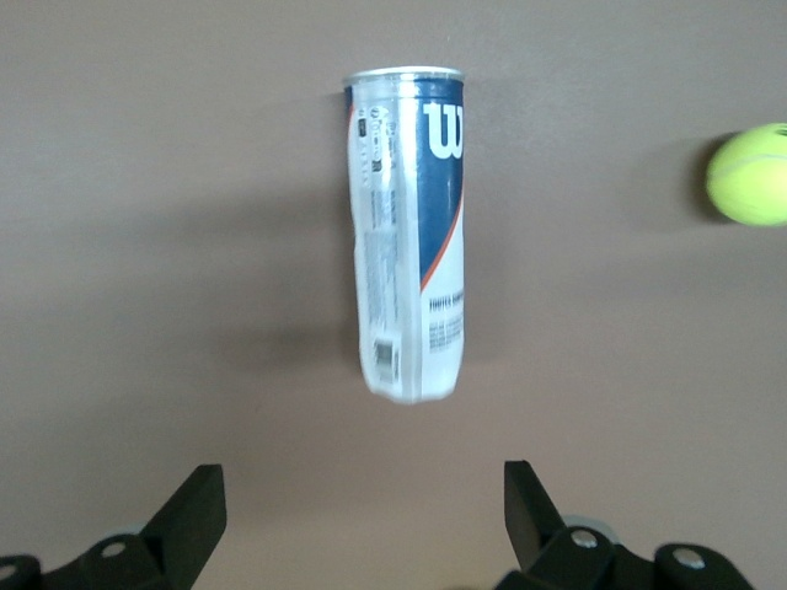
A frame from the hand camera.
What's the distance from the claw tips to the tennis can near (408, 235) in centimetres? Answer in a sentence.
The gap between the jaw tips and the tennis can near (408, 235) is about 15.8cm.

